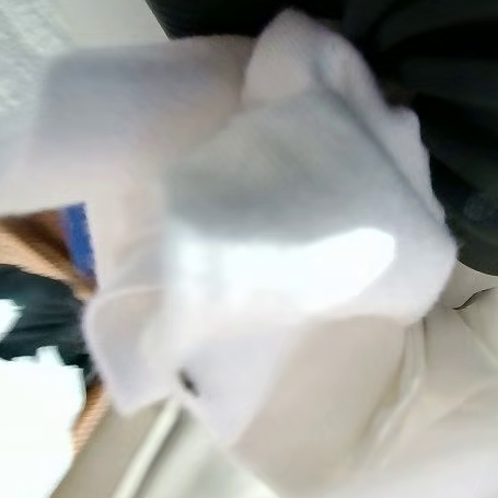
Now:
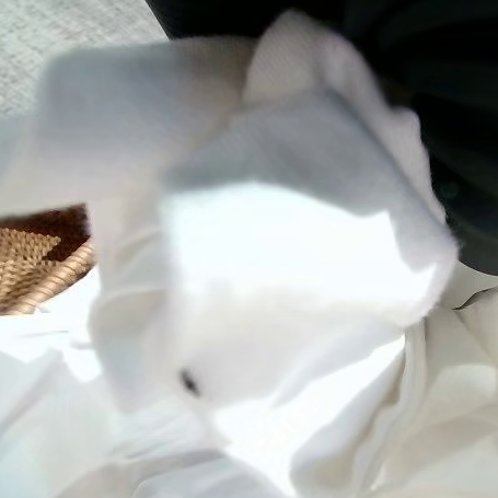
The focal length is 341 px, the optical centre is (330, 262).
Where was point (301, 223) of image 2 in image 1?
out of view
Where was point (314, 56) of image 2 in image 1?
moved
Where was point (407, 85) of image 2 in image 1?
on the gripper
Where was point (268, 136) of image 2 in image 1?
moved
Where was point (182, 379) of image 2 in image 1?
on the gripper
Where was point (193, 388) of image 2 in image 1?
on the gripper
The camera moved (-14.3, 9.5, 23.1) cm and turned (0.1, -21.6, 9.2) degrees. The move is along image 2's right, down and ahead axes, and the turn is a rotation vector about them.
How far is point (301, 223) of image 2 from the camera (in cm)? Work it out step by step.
Match in image 1: out of view, so can't triangulate
Depth by eye ~ 5.8 cm
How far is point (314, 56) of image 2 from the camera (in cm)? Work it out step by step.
Match in image 1: it moved, so can't triangulate
Depth by eye ~ 5.7 cm
